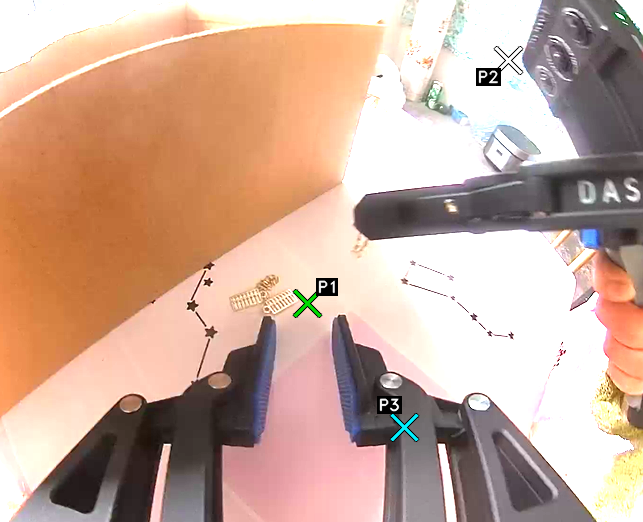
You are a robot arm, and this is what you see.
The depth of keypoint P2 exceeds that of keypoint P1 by 93.2 cm.
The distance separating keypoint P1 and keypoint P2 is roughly 180.8 cm.
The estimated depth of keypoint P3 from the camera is 6.0 cm.
